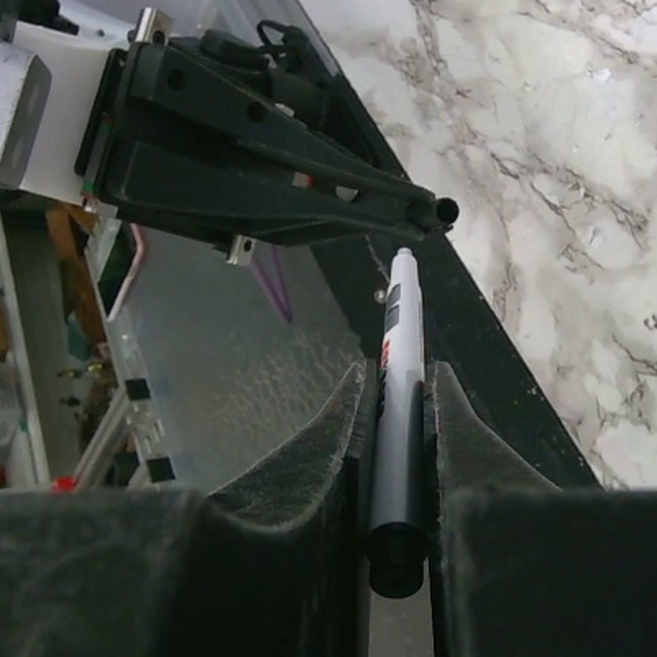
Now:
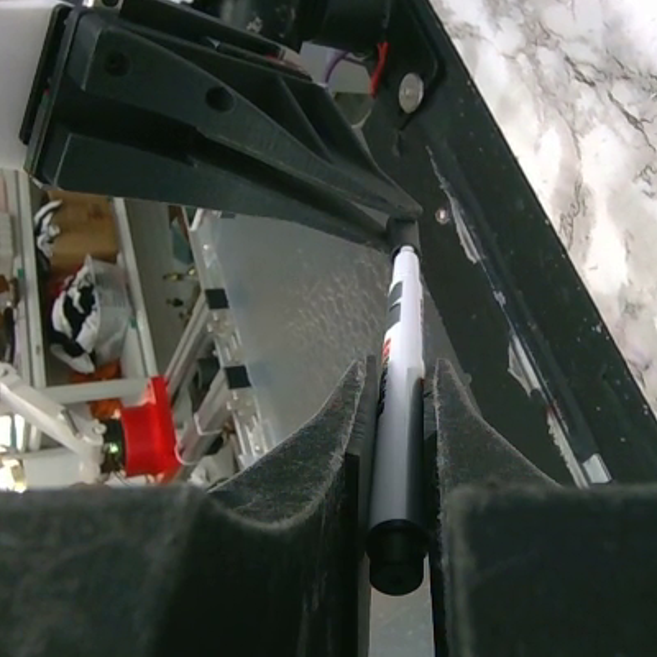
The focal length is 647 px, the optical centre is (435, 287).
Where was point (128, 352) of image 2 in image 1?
[15, 459]
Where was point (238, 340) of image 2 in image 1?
[161, 432]
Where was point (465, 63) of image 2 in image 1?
[398, 158]
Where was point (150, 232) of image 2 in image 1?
[42, 329]
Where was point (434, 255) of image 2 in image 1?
[373, 333]
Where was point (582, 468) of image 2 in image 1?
hidden
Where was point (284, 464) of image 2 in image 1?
on the gripper
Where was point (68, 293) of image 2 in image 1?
out of view
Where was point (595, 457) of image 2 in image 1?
hidden
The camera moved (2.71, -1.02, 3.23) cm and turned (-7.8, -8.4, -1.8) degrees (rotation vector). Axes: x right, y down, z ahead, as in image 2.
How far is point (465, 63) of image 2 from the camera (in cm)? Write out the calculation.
In image 1: (398, 158)
Lens distortion: small
Without the rotation = (398, 158) rotated by (7.8, 8.4, 1.8) degrees = (499, 63)
Disparity in x = 499 - 465 = 34 px
Pixels from centre = 499 - 435 = 64 px
Depth = (focal length * move right - pixels from centre * move ahead) / disparity = (647 * 2.71 - 64 * 3.23) / 34 = (1753.37 - 206.72) / 34 = 1546.65 / 34 = 45.5 cm
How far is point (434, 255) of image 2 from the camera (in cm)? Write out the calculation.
In image 1: (373, 333)
Lens distortion: small
Without the rotation = (373, 333) rotated by (7.8, 8.4, 1.8) degrees = (468, 244)
Disparity in x = 468 - 434 = 34 px
Pixels from centre = 468 - 435 = 33 px
Depth = (focal length * move right - pixels from centre * move ahead) / disparity = (647 * 2.71 - 33 * 3.23) / 34 = (1753.37 - 106.59) / 34 = 1646.78 / 34 = 48.4 cm
